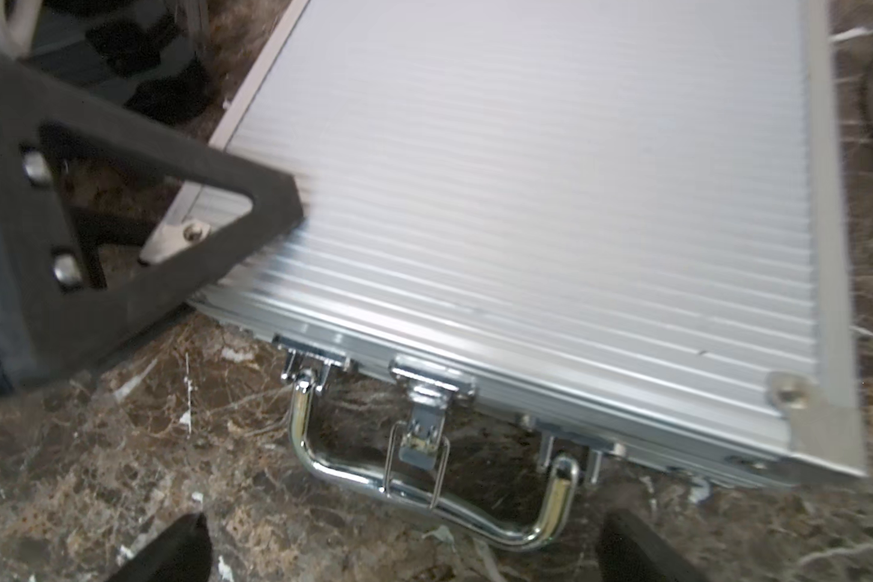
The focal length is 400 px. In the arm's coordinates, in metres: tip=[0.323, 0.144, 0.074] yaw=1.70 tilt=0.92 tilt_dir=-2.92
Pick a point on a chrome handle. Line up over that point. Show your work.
Chrome handle: at (372, 480)
Going straight down, the gripper lands at: (426, 526)
Error right in the picture: about -0.019 m
Error up in the picture: about 0.015 m
Picture right, in the arm's axes = (cos(yaw), sin(yaw)) = (cos(1.70), sin(1.70)) = (-0.129, 0.992)
Picture up, in the arm's axes = (-sin(yaw), cos(yaw)) = (-0.992, -0.129)
Move = error right * picture right + error up * picture up = -0.019 * (-0.129, 0.992) + 0.015 * (-0.992, -0.129) = (-0.012, -0.021) m
New position = tip + move = (0.323, 0.144) + (-0.012, -0.021) = (0.311, 0.123) m
Distance to move = sqrt((-0.012)^2 + (-0.021)^2) = 0.024 m
Lined up already (within 0.02 m)? 0.024 >= 0.02, so no
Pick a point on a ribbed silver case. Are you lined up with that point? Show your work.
Ribbed silver case: at (548, 124)
Going straight down, the gripper lands at: (426, 526)
Error right in the picture: about 0.049 m
Error up in the picture: about 0.117 m
Picture right, in the arm's axes = (cos(yaw), sin(yaw)) = (cos(1.70), sin(1.70)) = (-0.129, 0.992)
Picture up, in the arm's axes = (-sin(yaw), cos(yaw)) = (-0.992, -0.129)
Move = error right * picture right + error up * picture up = 0.049 * (-0.129, 0.992) + 0.117 * (-0.992, -0.129) = (-0.122, 0.034) m
New position = tip + move = (0.323, 0.144) + (-0.122, 0.034) = (0.201, 0.178) m
Distance to move = sqrt((-0.122)^2 + 0.034^2) = 0.127 m
Lined up (within 0.02 m)? 0.127 >= 0.02, so no
